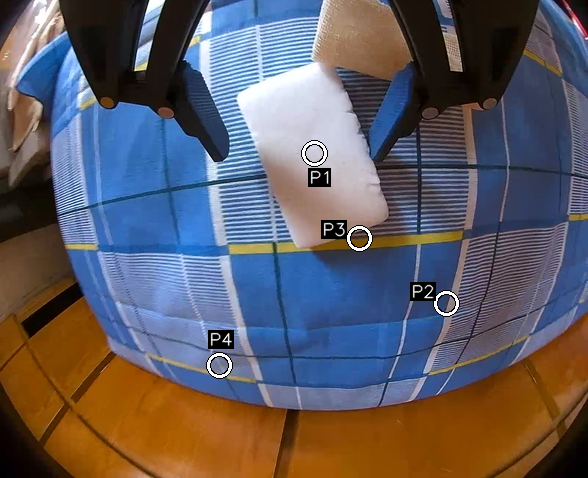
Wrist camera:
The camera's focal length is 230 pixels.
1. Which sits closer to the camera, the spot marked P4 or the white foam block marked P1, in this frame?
The white foam block marked P1
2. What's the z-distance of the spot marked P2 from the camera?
175 millimeters
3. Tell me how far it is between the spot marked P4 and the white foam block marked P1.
285 millimeters
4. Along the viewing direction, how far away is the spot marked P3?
171 millimeters
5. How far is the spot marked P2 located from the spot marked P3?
116 millimeters
